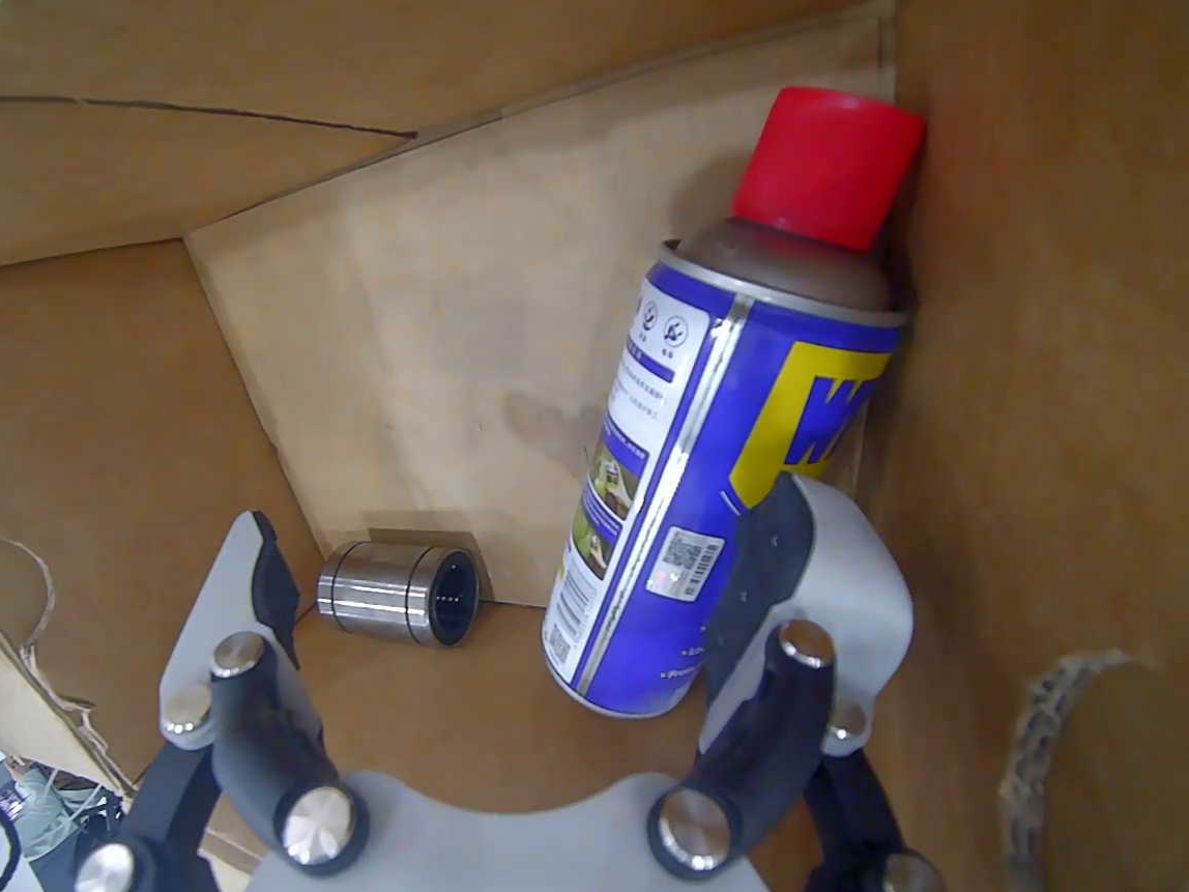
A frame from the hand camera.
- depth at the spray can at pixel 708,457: 12.2cm
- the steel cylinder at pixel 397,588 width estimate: 4.7cm
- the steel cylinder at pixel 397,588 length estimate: 8.6cm
